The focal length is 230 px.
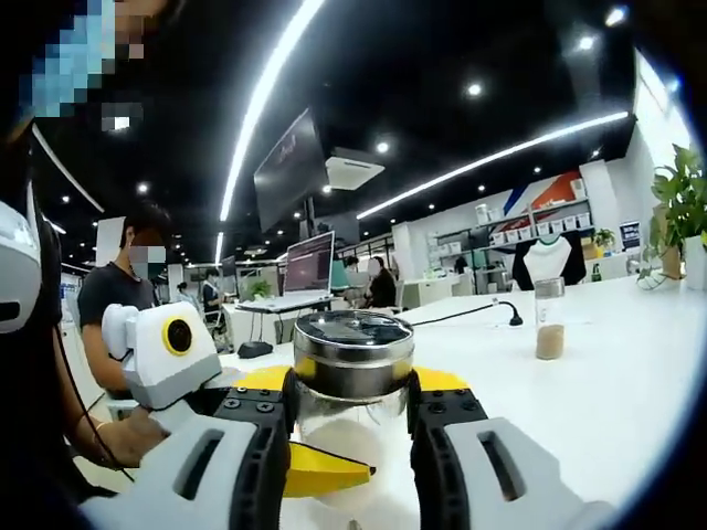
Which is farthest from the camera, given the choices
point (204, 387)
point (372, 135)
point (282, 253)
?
point (282, 253)

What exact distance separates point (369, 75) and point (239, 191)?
323.3 cm

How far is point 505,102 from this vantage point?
6.816ft

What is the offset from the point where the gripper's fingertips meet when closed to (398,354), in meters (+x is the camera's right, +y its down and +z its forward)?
(0.008, -0.018, -0.037)

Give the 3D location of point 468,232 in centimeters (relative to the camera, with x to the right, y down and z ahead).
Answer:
(201.3, -55.2, 360.2)

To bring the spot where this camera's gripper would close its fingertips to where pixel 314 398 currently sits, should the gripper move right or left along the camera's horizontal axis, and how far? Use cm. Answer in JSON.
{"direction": "left", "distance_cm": 2.7}

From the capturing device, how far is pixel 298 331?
9.8 centimetres

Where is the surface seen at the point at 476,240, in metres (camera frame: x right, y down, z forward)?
(2.113, -0.413, 3.511)

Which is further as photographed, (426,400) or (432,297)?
(432,297)

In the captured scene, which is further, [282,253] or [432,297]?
[282,253]

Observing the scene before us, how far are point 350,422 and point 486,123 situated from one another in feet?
13.07

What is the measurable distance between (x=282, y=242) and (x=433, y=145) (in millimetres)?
3962

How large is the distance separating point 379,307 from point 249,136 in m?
2.41

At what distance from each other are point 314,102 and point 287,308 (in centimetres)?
260.7

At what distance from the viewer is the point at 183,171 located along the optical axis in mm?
2885

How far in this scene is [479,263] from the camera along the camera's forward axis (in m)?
3.58

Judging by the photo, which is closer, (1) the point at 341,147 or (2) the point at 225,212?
(1) the point at 341,147

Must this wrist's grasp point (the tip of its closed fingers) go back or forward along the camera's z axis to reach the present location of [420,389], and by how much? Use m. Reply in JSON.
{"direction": "back", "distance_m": 0.040}

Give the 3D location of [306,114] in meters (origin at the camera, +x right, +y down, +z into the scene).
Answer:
(-0.175, -0.595, 0.772)

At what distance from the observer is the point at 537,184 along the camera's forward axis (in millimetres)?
3736

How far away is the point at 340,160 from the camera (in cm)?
300.1

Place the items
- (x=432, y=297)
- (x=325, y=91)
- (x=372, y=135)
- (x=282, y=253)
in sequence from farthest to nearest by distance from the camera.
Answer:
(x=282, y=253)
(x=432, y=297)
(x=372, y=135)
(x=325, y=91)

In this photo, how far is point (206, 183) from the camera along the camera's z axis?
11.271 feet

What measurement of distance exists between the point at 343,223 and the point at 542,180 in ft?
15.62

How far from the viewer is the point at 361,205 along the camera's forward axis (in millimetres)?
5537

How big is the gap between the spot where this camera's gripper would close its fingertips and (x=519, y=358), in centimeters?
32.6

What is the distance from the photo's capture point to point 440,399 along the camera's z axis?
0.258 ft
